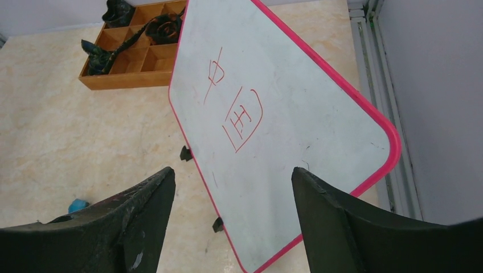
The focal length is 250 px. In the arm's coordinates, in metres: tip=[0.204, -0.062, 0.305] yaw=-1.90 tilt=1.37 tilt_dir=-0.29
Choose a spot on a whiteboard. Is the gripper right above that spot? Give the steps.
Whiteboard: at (274, 116)
Where the gripper would land: (264, 222)
Offset right in the image ≈ 0.024 m
Offset up in the image ≈ 0.097 m
Image right, in the arm's axes = (cos(yaw), sin(yaw)) = (cos(-1.90), sin(-1.90)) = (-0.323, -0.946)
Image up, in the arm's axes = (-sin(yaw), cos(yaw)) = (0.946, -0.323)
Move = offset right × image right + offset up × image up = 0.024 × (-0.323, -0.946) + 0.097 × (0.946, -0.323) = (0.084, -0.054) m
Goal = tip + move = (0.204, -0.062) + (0.084, -0.054) = (0.288, -0.116) m
Length of the move = √(0.084² + (-0.054)²) = 0.100 m
Lined up (within 0.02 m)? 0.100 ≥ 0.02, so no
